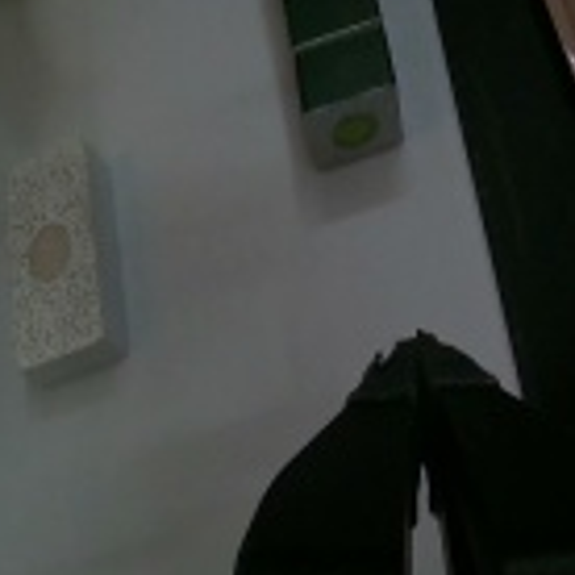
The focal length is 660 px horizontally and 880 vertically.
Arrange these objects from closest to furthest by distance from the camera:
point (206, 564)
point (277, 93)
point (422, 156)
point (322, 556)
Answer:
point (322, 556), point (206, 564), point (422, 156), point (277, 93)

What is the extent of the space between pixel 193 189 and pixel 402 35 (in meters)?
0.108

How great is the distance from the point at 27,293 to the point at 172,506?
0.297 feet

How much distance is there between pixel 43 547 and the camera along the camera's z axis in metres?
0.274

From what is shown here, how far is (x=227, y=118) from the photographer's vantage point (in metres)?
0.309

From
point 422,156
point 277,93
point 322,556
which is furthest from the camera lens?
point 277,93

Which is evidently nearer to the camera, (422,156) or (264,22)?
(422,156)

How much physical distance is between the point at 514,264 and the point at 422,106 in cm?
6.8

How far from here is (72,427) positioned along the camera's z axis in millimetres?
285

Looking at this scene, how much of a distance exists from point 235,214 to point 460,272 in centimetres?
10.0

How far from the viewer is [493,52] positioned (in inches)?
11.25

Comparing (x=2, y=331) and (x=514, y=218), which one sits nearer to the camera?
(x=514, y=218)

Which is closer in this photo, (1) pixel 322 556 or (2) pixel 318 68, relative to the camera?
(1) pixel 322 556

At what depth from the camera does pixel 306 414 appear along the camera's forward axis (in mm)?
261

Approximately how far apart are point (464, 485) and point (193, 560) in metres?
0.183

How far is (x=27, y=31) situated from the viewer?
35.3 cm

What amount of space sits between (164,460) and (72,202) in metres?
0.091

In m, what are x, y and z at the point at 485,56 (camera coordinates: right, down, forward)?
(0.089, -0.078, 0.286)

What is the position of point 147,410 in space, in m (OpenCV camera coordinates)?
(-0.056, 0.038, 0.279)

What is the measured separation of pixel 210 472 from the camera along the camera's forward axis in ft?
0.868

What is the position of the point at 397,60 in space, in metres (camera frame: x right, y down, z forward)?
(0.050, -0.077, 0.295)

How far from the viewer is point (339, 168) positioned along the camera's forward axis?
0.287 meters

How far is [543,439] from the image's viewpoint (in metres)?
0.091
